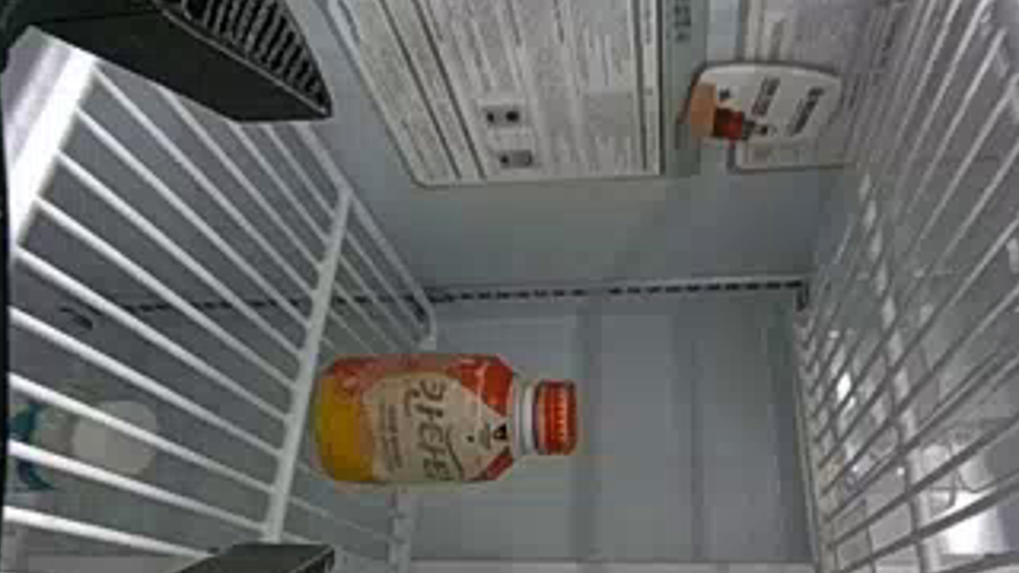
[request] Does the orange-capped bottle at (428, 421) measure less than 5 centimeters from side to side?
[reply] no
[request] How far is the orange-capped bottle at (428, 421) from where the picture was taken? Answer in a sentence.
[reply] Seen from the camera, the orange-capped bottle at (428, 421) lies at a depth of 0.330 meters.
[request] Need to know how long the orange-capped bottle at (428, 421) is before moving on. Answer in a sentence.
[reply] At its longest, the orange-capped bottle at (428, 421) measures roughly 0.131 meters.
